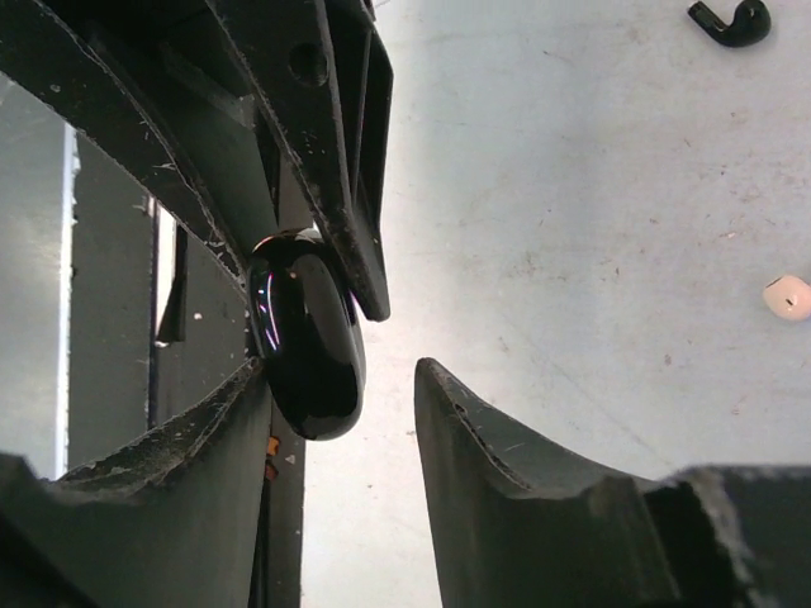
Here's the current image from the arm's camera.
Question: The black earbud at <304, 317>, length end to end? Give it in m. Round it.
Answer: 0.05

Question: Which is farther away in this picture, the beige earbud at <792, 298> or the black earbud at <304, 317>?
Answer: beige earbud

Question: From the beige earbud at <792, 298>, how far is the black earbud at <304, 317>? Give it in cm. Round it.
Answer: 20

